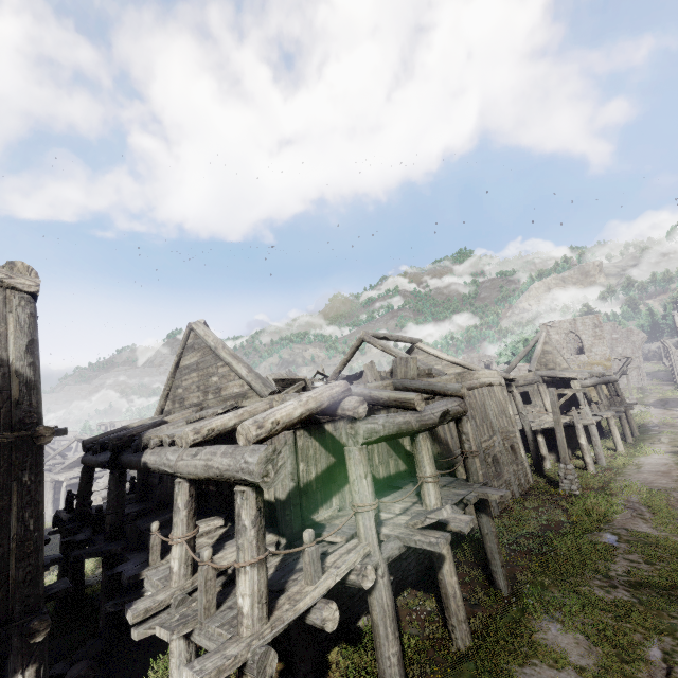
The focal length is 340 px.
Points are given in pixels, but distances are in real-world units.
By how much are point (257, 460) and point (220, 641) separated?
2490 mm

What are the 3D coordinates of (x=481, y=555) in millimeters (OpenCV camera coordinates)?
(4423, 6725, 10523)

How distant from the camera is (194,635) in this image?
202 inches

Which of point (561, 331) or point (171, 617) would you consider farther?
point (561, 331)

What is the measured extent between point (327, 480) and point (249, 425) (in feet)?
13.4

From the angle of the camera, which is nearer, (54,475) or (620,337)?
(54,475)

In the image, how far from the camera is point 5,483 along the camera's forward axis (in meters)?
5.28

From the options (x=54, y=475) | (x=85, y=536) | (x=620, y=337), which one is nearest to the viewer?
(x=85, y=536)

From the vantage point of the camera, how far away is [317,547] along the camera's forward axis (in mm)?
5414

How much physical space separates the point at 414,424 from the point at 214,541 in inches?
213

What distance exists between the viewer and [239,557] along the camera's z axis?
4.71 meters

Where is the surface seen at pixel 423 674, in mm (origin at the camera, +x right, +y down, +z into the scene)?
(1629, 6487, 6559)

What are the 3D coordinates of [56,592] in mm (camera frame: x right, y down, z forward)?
(-4772, 4289, 5730)

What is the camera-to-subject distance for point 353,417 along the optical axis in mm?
6727

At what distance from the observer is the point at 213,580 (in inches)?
211

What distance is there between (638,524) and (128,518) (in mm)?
15721

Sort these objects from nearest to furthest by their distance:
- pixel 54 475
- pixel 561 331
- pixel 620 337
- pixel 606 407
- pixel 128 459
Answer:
pixel 128 459
pixel 606 407
pixel 54 475
pixel 561 331
pixel 620 337

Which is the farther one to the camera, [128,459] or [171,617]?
[128,459]

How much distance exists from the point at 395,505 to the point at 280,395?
3.86m

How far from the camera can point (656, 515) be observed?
1209 centimetres

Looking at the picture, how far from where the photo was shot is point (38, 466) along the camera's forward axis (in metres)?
5.59

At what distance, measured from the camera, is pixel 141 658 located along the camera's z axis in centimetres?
782

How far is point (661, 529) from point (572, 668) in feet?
26.2
